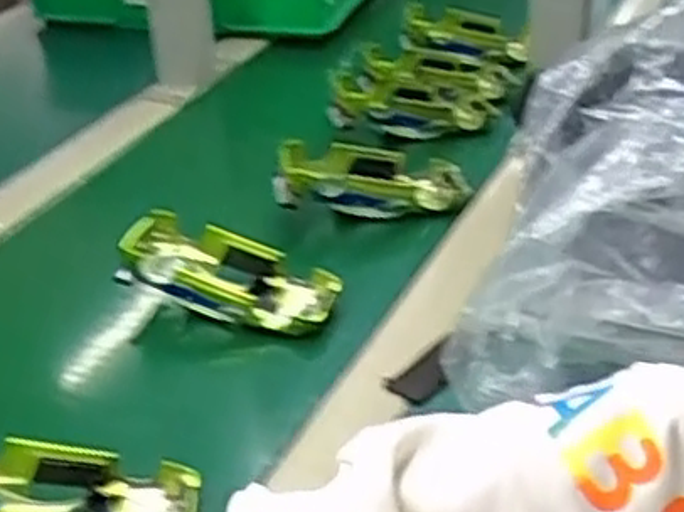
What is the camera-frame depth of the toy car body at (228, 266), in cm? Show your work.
Opposite edges: (120, 238), (331, 317)
Real size across the line of sight: about 14.1 cm
Size in the image = sqrt((331 - 120)^2 + (317 - 238)^2) = 225 px
Focal length: about 1040 px
Distance = focal length * real size / size in the image = 1040 * 14.1 / 225 = 65.2 cm
